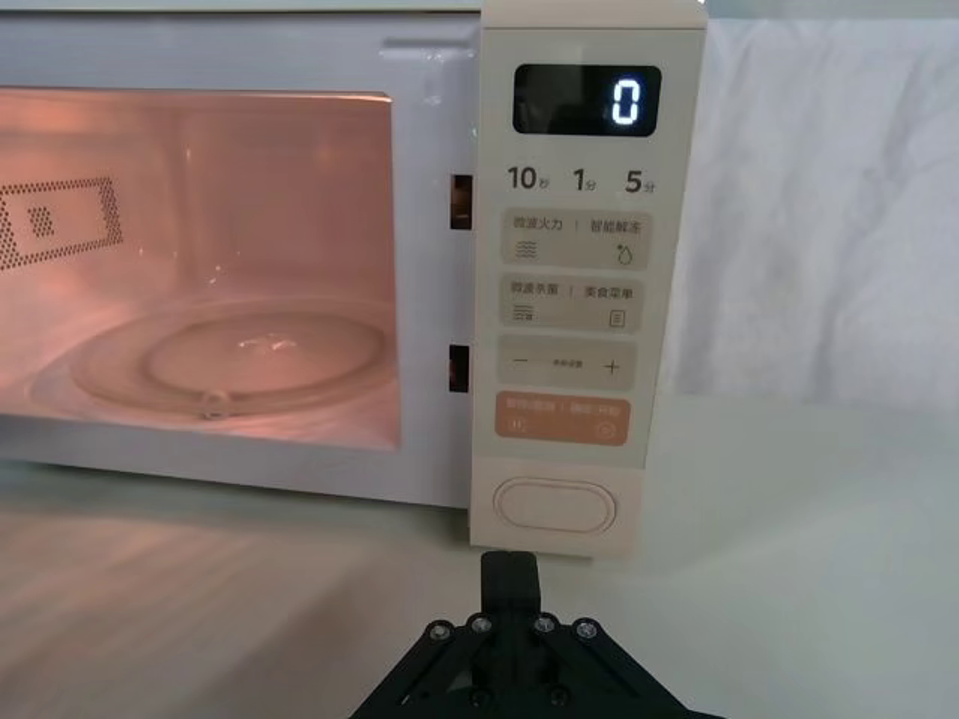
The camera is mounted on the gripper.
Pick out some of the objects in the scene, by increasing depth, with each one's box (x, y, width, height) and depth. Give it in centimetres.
glass turntable plate: [69, 300, 324, 119], 41.8 cm
white microwave oven: [0, 0, 706, 556], 51.1 cm

